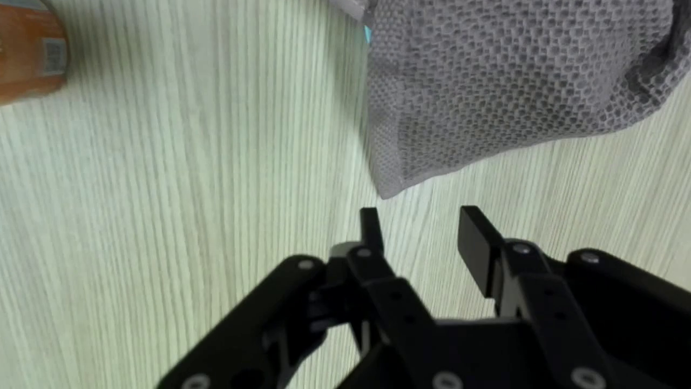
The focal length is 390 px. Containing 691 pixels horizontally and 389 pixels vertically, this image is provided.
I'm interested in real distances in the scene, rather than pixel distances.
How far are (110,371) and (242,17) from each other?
25.4cm

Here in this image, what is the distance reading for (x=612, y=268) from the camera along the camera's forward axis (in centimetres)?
11.5

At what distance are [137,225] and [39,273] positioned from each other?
0.067 metres

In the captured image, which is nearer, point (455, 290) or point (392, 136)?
point (392, 136)

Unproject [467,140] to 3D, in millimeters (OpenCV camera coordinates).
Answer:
(69, -29, 231)

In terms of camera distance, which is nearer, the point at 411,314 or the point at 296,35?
the point at 411,314

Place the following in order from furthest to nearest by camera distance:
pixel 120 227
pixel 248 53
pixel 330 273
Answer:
pixel 120 227 > pixel 248 53 > pixel 330 273

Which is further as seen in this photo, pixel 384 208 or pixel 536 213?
pixel 536 213

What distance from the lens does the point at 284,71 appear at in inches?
8.95

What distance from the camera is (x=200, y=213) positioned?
0.248 metres

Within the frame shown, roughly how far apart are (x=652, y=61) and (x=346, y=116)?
0.167m

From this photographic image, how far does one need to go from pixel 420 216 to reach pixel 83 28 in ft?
0.739

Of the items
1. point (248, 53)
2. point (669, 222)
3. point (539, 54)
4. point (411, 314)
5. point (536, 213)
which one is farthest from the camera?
point (669, 222)

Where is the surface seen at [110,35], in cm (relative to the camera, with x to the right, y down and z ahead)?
(-12.4, -8.0, 20.6)

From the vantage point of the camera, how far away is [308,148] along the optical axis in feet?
0.806

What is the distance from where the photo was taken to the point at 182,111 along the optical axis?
0.225 metres

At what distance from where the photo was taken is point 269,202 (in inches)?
9.98

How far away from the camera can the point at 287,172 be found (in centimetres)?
24.9

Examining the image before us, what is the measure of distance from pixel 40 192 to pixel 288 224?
143mm

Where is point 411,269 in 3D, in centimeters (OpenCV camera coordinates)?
(4.6, 5.9, 29.2)

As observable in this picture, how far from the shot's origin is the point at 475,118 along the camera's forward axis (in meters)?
0.216

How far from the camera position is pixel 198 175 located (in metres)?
0.239

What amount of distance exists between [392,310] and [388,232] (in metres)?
0.188
